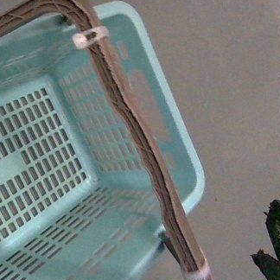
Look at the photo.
Give me the range from the camera to the surface at column 164, row 97. Measure in millimeters. Answer: roughly 454 mm
Does the surface at column 78, row 174 appear closer to the camera than the surface at column 8, row 236 in this picture? Write 1 for yes and 0 for no. Answer: 0
Compared with the surface at column 163, row 163, is the open basket at column 29, row 177 closer to the camera? Write 1 for yes and 0 for no. Answer: 0
What's the distance from my viewpoint to the surface at column 181, row 235 in millimeters? Answer: roughly 267 mm
The surface at column 142, row 24 and the surface at column 41, row 73: which is further from the camera? Answer: the surface at column 41, row 73
how far is the open basket at column 29, row 177 from the surface at column 142, row 24 in real life
Measure in millimeters. Answer: roughly 269 mm
